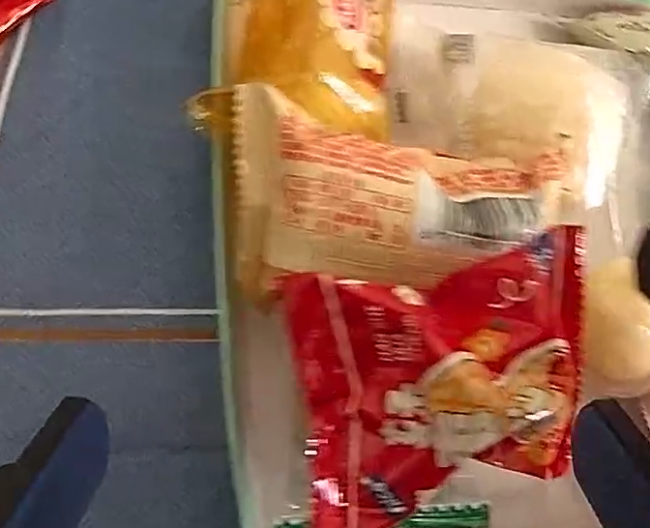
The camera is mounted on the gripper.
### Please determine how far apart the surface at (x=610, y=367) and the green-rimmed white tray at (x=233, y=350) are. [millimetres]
118

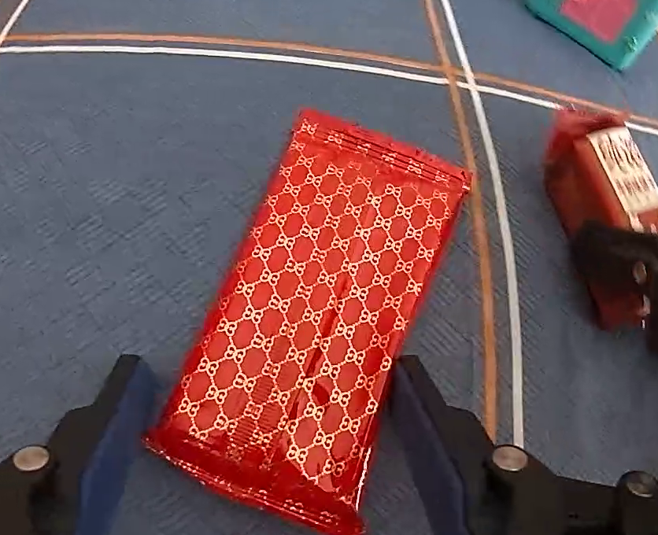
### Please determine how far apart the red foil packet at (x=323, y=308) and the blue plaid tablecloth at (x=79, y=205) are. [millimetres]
81

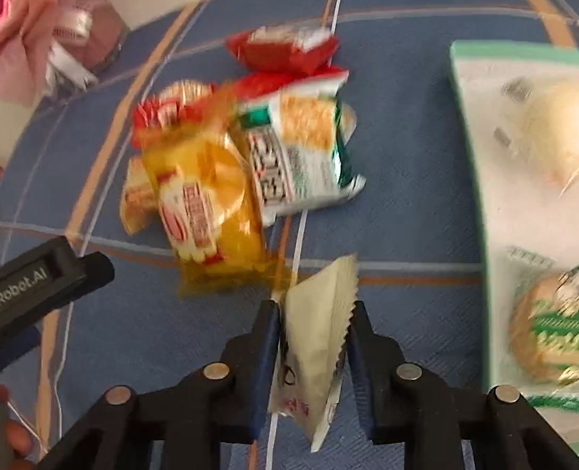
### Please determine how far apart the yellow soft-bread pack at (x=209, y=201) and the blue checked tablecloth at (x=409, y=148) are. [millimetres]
119

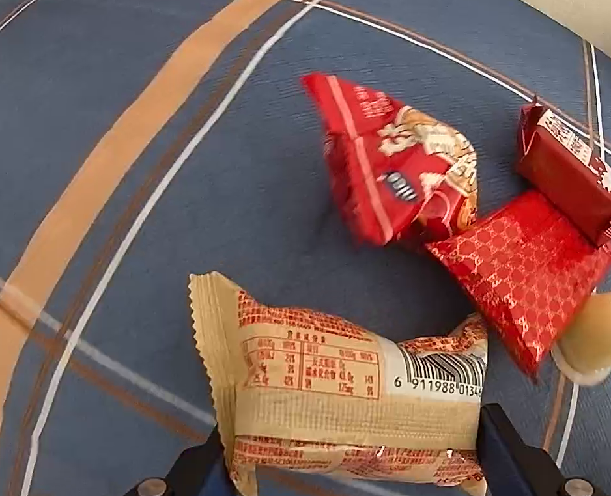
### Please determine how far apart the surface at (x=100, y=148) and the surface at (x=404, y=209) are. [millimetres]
141

